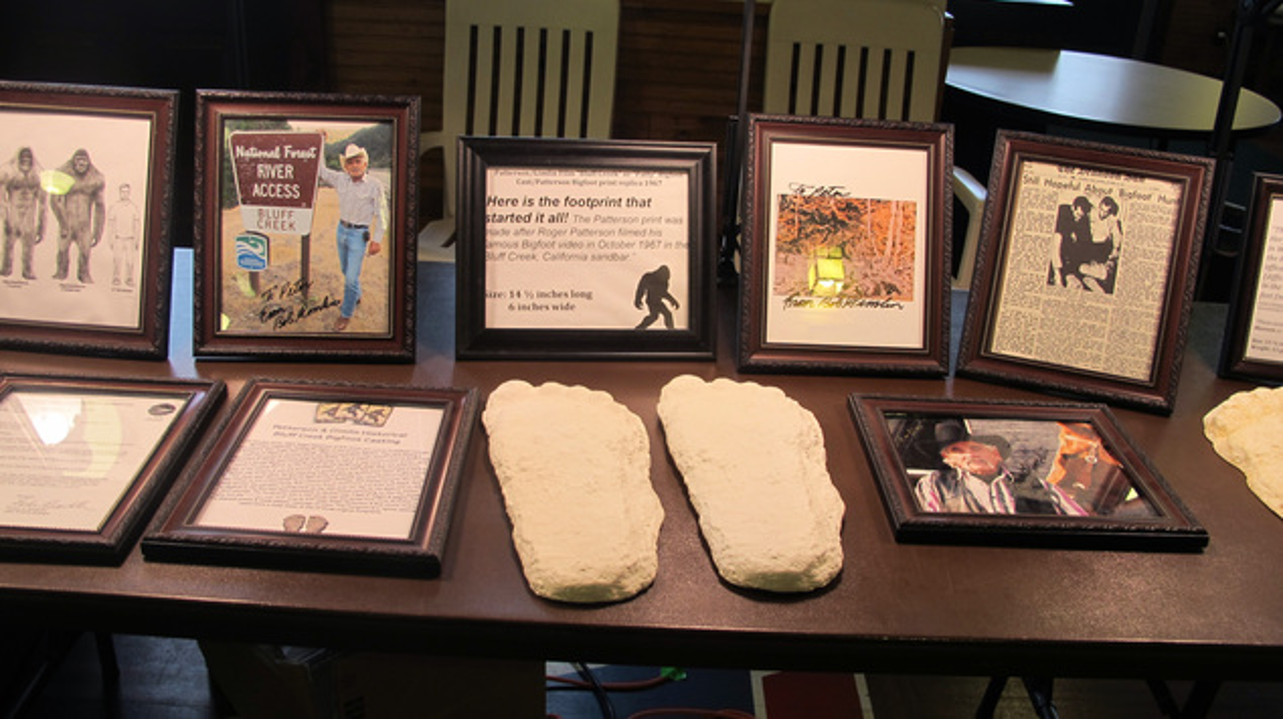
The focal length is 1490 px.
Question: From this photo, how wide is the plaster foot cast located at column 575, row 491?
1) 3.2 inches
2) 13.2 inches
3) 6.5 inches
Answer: 3) 6.5 inches

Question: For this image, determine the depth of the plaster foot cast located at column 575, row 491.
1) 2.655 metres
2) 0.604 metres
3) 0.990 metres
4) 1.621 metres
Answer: 4) 1.621 metres

